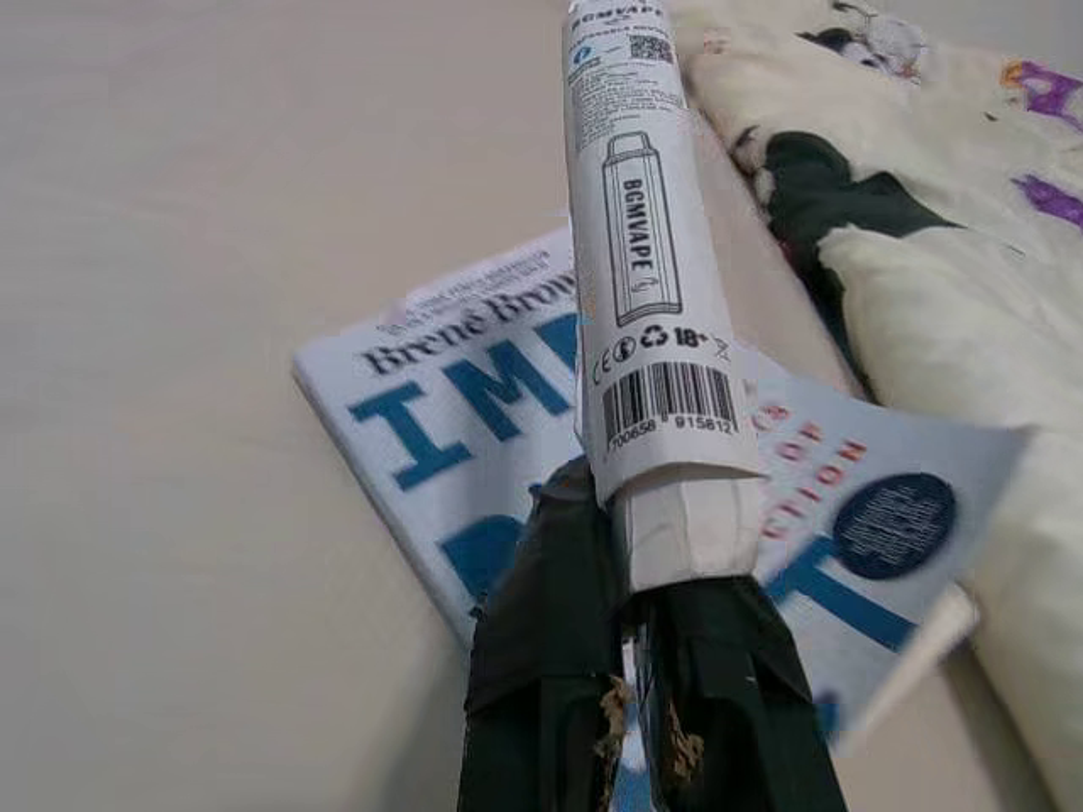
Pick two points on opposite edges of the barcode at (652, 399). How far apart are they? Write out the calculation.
True span ≈ 1.6 cm
Edges: (603, 406), (729, 390)
Apparent span = √((729 - 603)² + (406 - 390)²) = 127 px
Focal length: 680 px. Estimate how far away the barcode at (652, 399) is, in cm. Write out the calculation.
Depth = focal length · true span / apparent span = 680 · 1.6 / 127 = 8.6 cm
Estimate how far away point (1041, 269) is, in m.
0.356
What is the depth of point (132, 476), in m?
0.182
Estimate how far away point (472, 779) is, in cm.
6.1
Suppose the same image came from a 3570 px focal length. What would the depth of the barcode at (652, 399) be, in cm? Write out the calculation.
Depth = focal length · true span / apparent span = 3570 · 1.6 / 127 = 45.0 cm
